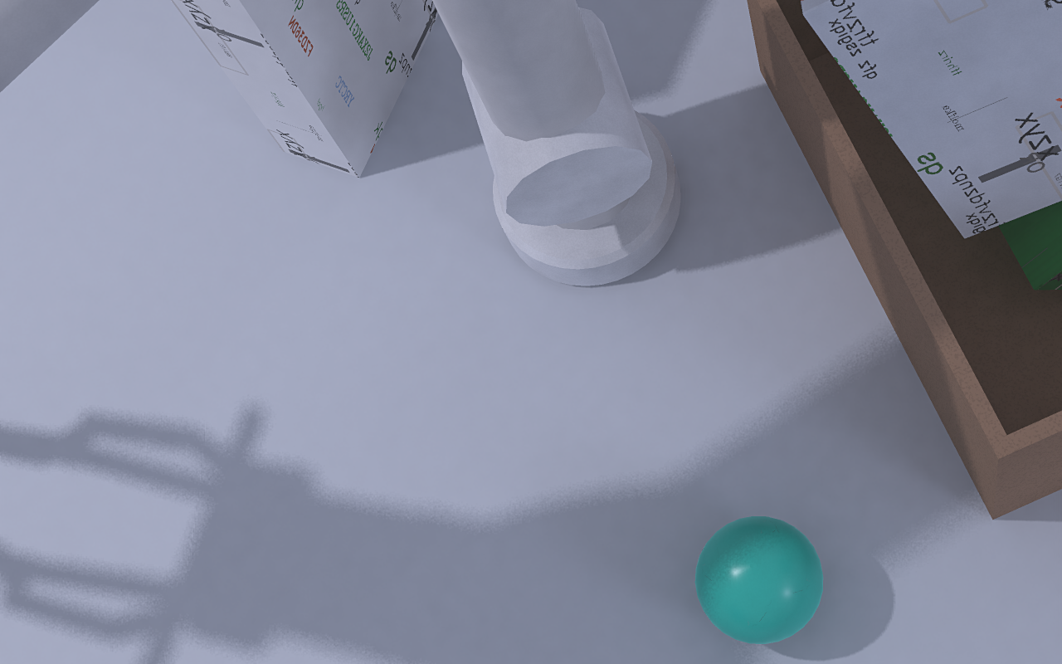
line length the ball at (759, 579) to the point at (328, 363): 30 centimeters
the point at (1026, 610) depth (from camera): 104 centimeters
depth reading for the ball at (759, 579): 101 centimeters
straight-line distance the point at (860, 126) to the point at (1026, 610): 29 centimeters
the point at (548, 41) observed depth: 93 centimeters
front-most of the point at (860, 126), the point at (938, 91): the point at (938, 91)
